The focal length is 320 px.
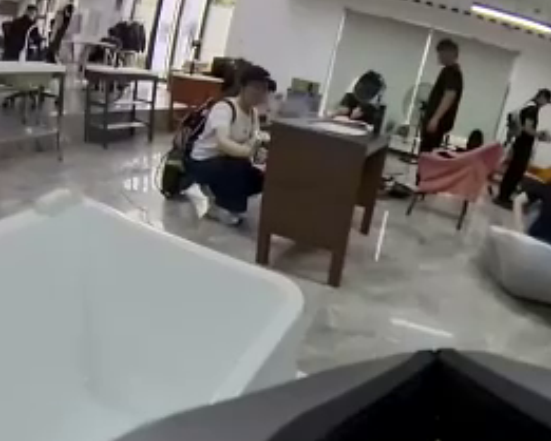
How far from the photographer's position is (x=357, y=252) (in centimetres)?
196.0

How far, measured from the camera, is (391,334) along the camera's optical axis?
1.28m

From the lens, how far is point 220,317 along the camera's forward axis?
0.71 m

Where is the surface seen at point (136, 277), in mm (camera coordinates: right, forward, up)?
(-335, 811, -133)

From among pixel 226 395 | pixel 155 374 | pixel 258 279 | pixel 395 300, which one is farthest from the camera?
pixel 395 300

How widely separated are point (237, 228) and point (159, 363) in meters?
1.34

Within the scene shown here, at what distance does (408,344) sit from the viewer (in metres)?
1.22

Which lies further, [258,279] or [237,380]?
[258,279]

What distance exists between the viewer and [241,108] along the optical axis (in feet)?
6.54

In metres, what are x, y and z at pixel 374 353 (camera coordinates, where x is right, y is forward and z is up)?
(0.354, 1.186, -0.534)

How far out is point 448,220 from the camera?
261.7cm

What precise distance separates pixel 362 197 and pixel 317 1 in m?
4.09

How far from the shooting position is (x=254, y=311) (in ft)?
2.19

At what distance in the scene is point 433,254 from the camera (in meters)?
1.99

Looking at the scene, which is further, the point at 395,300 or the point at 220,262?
the point at 395,300

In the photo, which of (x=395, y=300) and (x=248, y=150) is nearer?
(x=395, y=300)

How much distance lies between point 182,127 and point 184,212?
1.765 ft

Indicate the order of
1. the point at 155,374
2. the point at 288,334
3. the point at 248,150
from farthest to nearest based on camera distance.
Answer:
the point at 248,150 → the point at 155,374 → the point at 288,334

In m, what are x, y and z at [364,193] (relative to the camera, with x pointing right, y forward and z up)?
(0.574, 2.089, 0.183)

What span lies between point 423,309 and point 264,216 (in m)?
0.91

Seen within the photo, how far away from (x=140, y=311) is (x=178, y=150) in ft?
5.20

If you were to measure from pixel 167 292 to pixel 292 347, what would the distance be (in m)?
0.32

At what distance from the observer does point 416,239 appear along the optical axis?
2190mm
